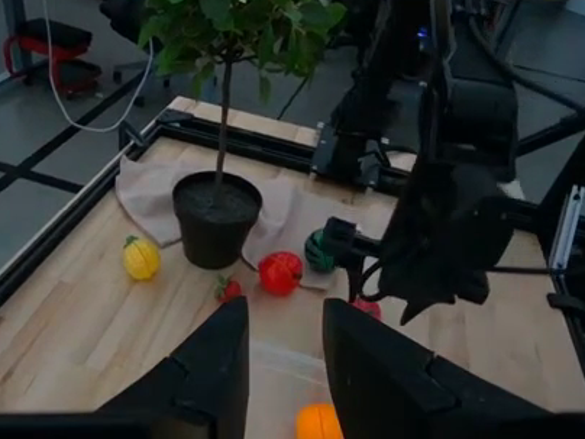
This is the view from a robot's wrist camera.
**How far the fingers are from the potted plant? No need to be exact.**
35 cm

